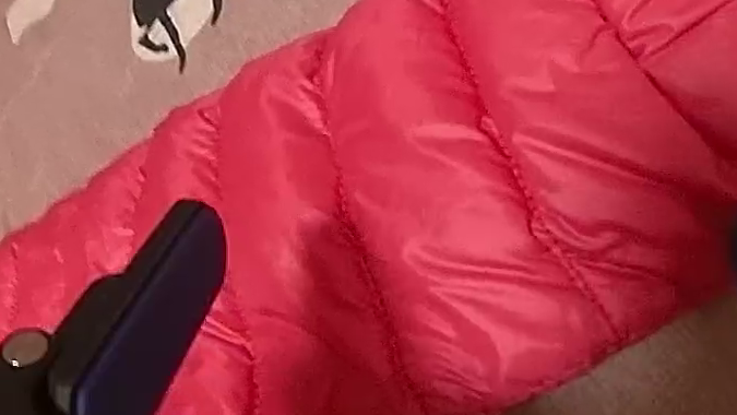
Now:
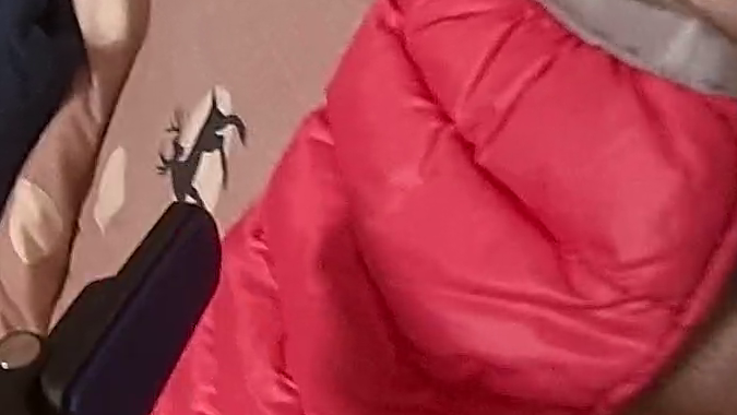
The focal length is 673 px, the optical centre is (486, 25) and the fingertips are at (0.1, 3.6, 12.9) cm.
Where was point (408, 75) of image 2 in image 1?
out of view
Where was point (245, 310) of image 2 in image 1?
[284, 150]
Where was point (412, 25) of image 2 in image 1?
out of view
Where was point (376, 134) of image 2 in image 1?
[515, 14]
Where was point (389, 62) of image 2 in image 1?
out of view
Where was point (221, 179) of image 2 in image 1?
[209, 13]
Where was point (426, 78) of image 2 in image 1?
out of view
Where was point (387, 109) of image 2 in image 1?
out of view
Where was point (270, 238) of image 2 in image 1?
[329, 83]
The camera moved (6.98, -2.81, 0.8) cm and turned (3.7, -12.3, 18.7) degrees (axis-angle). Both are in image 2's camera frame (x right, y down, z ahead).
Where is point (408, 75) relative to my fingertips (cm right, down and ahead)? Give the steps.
In image 1: out of view, so can't triangulate
Depth by eye ~ 13.8 cm
Right of the camera = (x - centre x) * depth / focal length = (408 - 486) * 13.8 / 673 = -1.6 cm
Down from the camera = (y - centre y) * depth / focal length = (75 - 25) * 13.8 / 673 = 1.0 cm
Offset = (right, down, depth) - fingertips = (-1.6, 1.0, 13.8) - (0.1, 3.6, 12.9) = (-1.7, -2.6, 0.9) cm
Would the fingertips close on that exact spot? no
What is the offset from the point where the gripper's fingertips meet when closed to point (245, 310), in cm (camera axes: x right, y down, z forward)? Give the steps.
In image 1: (284, 150)
Lens distortion: too large to triangulate
Depth by eye ~ 15.1 cm
Right of the camera ~ -6.1 cm
Down from the camera ~ 7.2 cm
Offset = (right, down, depth) - fingertips = (-6.1, 7.2, 15.1) - (0.1, 3.6, 12.9) = (-6.2, 3.6, 2.2) cm
Would the fingertips close on that exact spot? no
